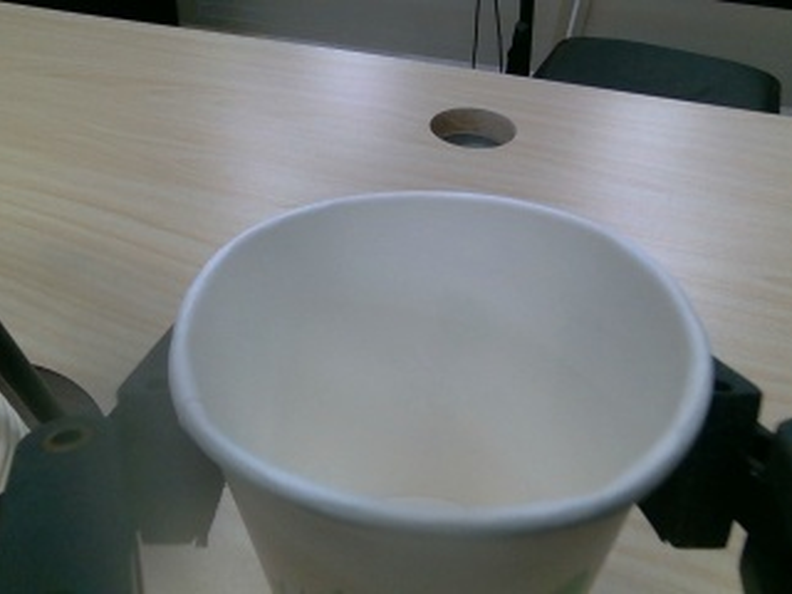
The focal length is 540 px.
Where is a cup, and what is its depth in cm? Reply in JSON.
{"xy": [441, 352], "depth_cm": 9.6}
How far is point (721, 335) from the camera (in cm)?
19.5
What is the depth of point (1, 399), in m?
0.117
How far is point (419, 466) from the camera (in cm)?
11.0
